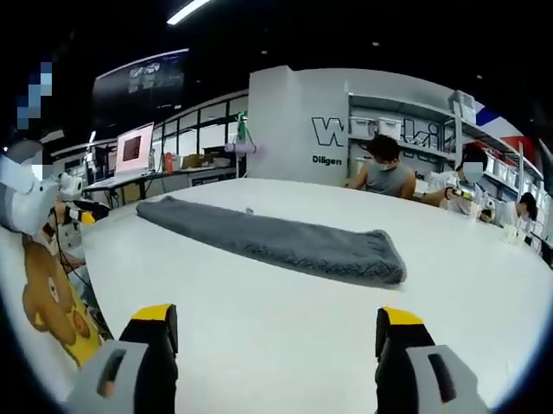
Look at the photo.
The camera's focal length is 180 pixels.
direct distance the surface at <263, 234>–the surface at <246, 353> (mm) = 244
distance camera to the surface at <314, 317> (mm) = 185
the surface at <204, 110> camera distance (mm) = 3686
